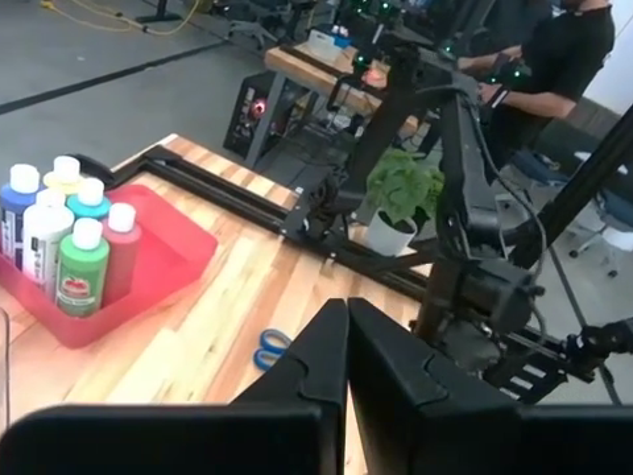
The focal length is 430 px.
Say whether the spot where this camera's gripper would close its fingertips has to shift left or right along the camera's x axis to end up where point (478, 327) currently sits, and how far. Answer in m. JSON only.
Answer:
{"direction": "right", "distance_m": 0.188}

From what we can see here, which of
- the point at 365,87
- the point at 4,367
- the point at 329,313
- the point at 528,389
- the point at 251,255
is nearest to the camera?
the point at 329,313

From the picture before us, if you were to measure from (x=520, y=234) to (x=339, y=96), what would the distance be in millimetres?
1466

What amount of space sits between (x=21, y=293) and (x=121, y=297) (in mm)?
114

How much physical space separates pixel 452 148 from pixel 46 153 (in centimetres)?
239.5

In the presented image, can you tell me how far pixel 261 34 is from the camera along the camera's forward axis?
5.45 metres

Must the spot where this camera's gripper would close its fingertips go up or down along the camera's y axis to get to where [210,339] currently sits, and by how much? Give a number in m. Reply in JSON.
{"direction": "down", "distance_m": 0.127}

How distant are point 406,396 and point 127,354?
56.0 centimetres

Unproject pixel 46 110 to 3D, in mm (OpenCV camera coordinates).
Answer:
(-1664, -785, 2605)

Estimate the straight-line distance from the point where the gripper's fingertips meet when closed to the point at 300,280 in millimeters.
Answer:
685

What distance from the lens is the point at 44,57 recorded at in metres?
3.13

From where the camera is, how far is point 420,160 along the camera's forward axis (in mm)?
868

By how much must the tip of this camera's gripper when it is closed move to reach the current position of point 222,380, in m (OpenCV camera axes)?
(-0.135, 0.171, 0.457)

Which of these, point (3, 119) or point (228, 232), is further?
point (3, 119)

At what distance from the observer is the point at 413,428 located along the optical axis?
2.36 inches

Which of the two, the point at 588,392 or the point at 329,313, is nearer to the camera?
the point at 329,313

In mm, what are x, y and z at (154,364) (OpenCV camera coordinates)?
(-209, 165, 547)

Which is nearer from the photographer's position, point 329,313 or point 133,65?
point 329,313

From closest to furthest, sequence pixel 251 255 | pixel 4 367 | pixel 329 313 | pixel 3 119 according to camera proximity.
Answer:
pixel 329 313
pixel 4 367
pixel 251 255
pixel 3 119

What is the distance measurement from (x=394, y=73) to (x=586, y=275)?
12.394 ft

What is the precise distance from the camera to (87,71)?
3.21 metres

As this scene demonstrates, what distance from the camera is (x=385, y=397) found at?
72mm

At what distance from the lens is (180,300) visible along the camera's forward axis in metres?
0.65

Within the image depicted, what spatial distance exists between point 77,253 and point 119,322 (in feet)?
0.47

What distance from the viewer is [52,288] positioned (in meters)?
0.50

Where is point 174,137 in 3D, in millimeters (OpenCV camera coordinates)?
(-338, -237, 1015)

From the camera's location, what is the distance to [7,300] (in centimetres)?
53.3
